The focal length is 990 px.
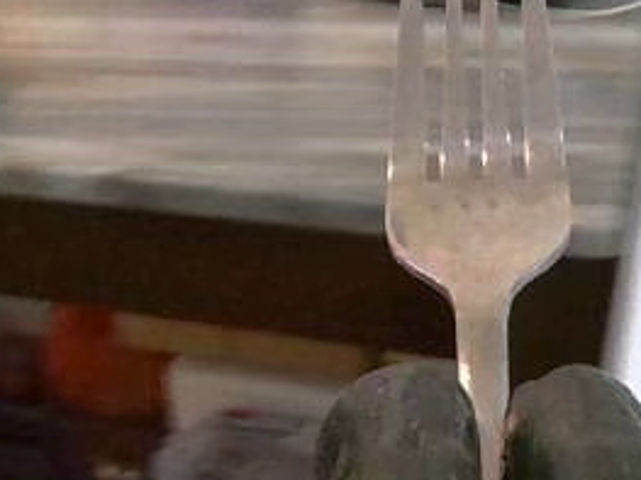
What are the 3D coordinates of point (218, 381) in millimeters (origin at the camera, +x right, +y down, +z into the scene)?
(-111, 155, 1087)

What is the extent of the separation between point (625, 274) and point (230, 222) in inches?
7.03

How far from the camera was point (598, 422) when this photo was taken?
78mm

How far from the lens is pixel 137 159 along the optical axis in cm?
48.5

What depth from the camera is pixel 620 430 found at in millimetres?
77

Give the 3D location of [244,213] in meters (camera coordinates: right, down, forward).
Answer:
(-0.033, -0.012, 0.455)

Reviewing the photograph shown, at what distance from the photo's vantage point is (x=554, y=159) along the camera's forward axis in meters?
0.133

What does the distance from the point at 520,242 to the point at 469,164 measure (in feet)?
0.052

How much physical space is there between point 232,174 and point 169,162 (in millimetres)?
35

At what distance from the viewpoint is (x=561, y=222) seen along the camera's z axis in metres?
0.124

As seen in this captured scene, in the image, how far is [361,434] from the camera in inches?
3.23

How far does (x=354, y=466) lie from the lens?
0.077 m

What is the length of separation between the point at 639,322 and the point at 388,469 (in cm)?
27.5

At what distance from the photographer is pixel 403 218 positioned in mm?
128

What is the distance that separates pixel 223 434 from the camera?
103.2 centimetres

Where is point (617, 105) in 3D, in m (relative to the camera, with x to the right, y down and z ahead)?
(0.167, -0.074, 0.556)
